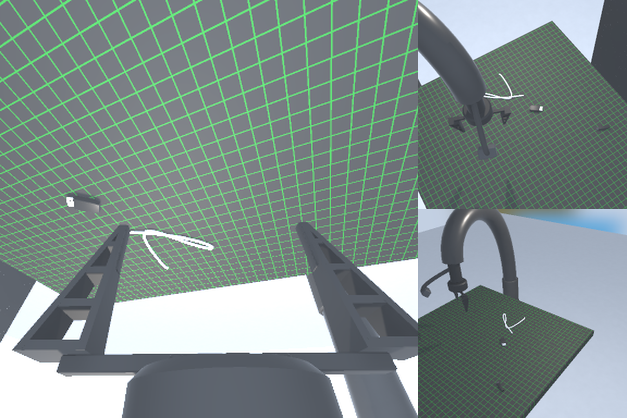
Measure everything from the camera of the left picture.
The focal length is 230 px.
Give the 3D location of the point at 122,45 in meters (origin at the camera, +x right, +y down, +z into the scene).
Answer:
(-0.067, -0.127, 0.171)

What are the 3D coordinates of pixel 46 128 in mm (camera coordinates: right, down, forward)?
(-163, -80, 216)

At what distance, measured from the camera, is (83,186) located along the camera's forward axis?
0.880 feet

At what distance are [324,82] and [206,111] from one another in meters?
0.100

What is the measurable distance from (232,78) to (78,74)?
0.129m

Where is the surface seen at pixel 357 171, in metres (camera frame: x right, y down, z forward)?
(0.161, -0.041, 0.258)

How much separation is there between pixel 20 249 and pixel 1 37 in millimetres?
324

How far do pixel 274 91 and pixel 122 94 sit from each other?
0.133 m

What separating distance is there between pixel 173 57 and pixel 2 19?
127 mm

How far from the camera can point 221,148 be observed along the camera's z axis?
0.773 ft

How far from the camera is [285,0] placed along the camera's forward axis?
15.8cm

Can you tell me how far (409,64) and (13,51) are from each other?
0.313m

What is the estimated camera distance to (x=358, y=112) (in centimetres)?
21.3

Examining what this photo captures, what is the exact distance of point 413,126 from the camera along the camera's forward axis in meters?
0.224

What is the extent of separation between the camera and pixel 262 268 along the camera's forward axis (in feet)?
1.309

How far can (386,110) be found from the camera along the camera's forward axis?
0.697ft

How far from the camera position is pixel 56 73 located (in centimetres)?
18.3

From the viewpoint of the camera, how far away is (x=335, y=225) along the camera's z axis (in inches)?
12.66
